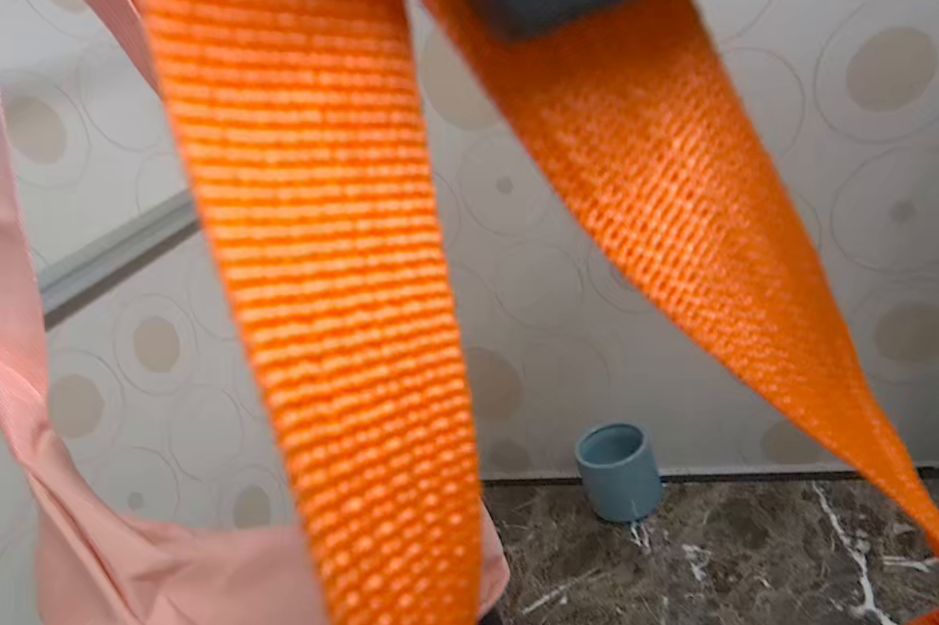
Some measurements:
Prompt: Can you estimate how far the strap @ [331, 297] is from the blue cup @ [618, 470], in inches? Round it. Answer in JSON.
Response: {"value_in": 25}

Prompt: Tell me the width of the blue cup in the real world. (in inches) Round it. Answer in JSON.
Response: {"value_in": 3}

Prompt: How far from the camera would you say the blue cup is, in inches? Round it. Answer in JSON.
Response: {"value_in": 26}

